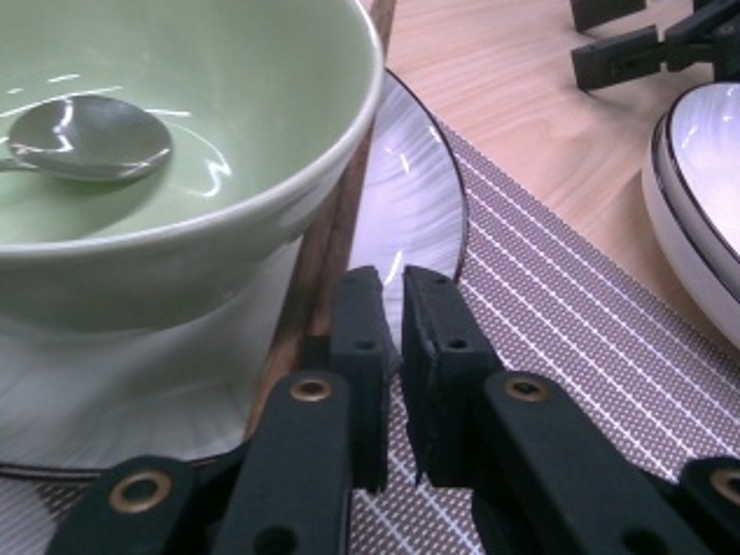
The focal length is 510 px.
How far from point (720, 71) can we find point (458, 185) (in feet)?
0.59

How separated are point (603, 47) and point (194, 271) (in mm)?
263

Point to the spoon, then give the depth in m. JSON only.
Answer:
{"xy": [80, 138], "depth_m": 0.133}

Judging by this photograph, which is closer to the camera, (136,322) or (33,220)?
(136,322)

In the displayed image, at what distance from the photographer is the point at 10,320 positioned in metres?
0.08

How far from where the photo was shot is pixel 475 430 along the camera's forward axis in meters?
0.08

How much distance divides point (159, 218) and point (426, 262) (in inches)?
3.08

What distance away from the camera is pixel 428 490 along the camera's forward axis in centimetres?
13.2

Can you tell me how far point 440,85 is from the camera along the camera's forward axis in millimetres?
250

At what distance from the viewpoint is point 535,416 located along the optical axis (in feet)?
0.22

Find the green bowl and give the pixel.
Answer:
(136, 232)

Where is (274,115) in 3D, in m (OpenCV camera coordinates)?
(-0.028, -0.047, 0.145)

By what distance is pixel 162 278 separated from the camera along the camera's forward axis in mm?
80

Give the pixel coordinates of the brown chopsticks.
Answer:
[325,248]

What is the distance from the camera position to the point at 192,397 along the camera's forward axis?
0.399 feet

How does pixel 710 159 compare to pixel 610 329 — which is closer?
pixel 610 329

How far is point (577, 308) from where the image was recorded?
18.6cm

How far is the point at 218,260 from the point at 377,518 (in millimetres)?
79

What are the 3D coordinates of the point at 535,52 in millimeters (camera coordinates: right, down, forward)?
(96, -132, 299)

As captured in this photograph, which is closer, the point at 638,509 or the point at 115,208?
the point at 638,509
